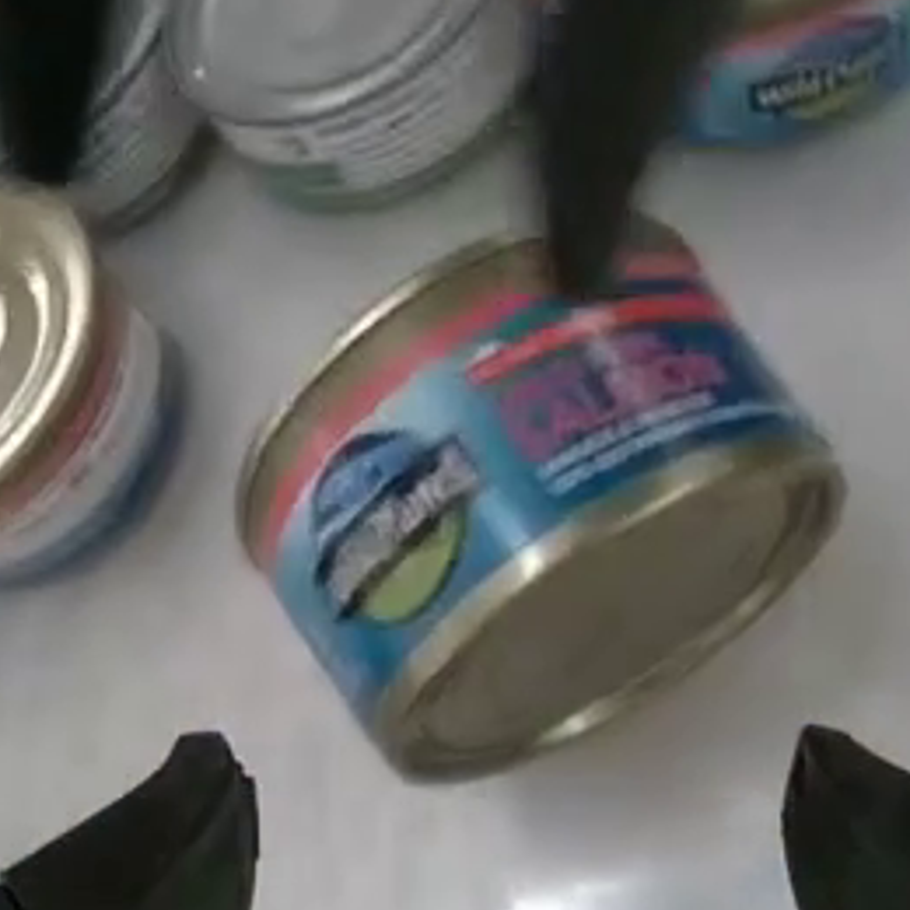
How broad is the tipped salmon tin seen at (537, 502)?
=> 2.9 inches
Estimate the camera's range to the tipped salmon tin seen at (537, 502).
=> 5.5 inches
